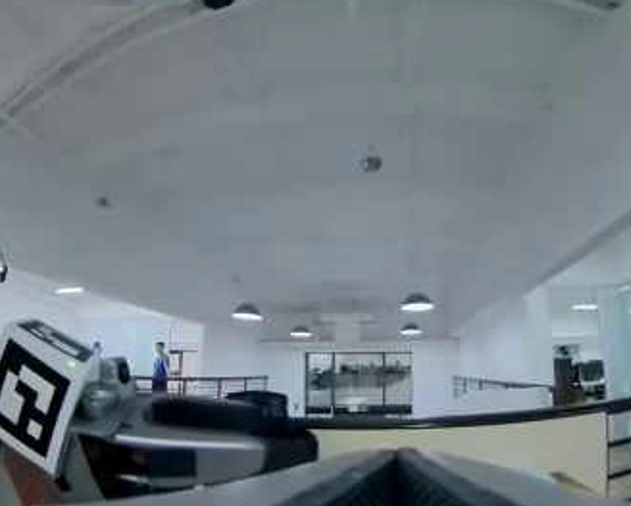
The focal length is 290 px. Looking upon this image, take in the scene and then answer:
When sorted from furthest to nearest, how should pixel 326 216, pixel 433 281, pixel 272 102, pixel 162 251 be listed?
1. pixel 433 281
2. pixel 162 251
3. pixel 326 216
4. pixel 272 102

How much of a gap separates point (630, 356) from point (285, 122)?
5.425m

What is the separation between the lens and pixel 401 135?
2.967 meters

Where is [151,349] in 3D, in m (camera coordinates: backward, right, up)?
(-6.165, -3.725, -1.963)

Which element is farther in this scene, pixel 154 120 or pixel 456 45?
pixel 154 120

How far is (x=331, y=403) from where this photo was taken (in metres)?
5.887

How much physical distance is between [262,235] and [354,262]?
5.935 ft

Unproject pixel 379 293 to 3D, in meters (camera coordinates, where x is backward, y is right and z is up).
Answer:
(-6.126, 1.367, -0.863)

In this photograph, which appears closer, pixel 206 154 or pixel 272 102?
pixel 272 102

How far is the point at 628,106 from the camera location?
3.576 feet

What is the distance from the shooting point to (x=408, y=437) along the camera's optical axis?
1013 millimetres

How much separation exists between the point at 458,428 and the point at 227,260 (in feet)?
18.344

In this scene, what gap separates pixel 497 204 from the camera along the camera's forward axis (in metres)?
3.577

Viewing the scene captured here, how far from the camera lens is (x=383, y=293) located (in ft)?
20.116

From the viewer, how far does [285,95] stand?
276.5 centimetres

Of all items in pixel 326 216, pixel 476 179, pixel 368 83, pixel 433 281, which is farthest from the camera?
pixel 433 281

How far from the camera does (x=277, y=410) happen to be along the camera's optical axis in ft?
3.617

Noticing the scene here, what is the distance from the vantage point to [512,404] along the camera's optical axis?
211.1cm

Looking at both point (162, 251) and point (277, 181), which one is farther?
point (162, 251)

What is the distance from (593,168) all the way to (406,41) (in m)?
1.785

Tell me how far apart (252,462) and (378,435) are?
113.3 centimetres

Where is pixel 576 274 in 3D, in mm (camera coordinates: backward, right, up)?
(-3016, 3608, -173)

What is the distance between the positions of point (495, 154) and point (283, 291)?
5.006m
